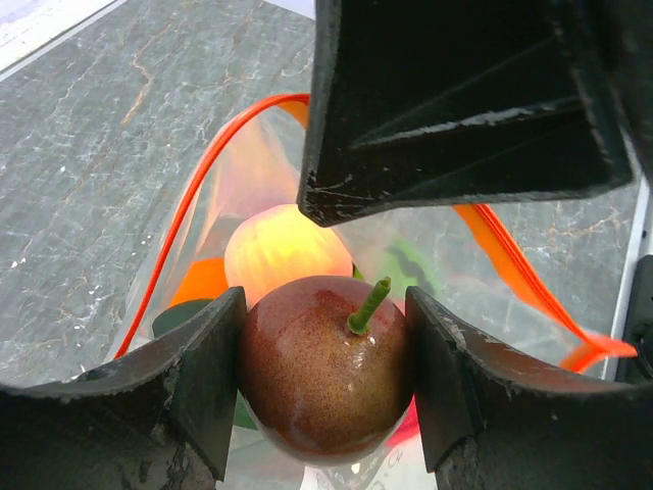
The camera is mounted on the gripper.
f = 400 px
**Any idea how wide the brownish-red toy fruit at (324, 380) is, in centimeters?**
approximately 5.1 centimeters

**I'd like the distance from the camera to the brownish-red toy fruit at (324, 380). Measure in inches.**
approximately 4.0 inches

